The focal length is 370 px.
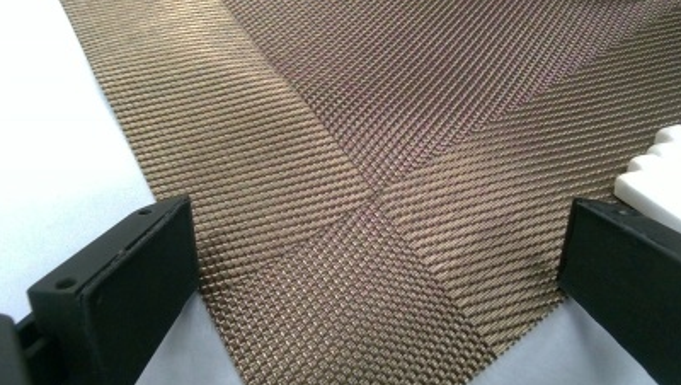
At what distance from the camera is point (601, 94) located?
125 millimetres

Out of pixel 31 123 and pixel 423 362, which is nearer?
pixel 423 362

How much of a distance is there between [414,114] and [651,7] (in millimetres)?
117

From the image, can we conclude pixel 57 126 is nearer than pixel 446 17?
Yes

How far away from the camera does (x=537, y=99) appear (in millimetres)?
123

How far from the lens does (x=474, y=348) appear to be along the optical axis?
8.8 cm

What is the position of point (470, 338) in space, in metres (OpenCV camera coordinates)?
(0.032, 0.035, 0.089)

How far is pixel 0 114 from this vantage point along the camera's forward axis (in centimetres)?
12.2

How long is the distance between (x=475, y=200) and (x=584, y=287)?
1.43 inches

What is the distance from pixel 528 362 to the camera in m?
0.087

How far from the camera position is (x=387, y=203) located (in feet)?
0.347

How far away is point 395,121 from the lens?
0.119 meters

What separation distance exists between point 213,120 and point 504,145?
93 mm

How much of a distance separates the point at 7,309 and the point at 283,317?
0.225 ft

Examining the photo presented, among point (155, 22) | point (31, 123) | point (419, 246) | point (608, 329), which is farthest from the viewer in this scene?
point (155, 22)

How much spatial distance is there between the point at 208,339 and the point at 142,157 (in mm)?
59

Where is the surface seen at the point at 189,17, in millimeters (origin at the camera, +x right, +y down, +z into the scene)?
(-58, -68, 142)

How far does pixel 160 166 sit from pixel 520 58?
0.128 metres

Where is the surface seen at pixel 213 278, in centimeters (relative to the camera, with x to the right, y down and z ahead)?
(-3.3, 2.2, 9.7)

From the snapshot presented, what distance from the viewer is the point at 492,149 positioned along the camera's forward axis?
0.114 metres

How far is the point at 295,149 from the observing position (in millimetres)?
114

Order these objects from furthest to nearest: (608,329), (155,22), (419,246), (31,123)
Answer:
(155,22)
(31,123)
(419,246)
(608,329)

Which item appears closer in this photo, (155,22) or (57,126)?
(57,126)
